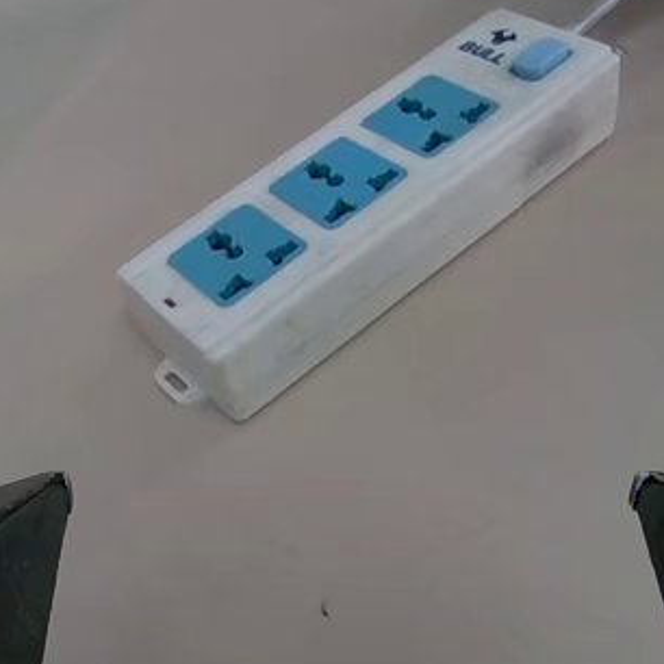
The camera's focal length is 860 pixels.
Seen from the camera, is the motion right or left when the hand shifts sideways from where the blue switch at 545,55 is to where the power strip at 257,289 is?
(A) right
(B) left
(B) left
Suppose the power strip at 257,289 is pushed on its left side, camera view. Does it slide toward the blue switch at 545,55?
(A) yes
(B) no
(A) yes
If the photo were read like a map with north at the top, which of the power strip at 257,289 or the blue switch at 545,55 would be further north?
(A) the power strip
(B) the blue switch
(B) the blue switch
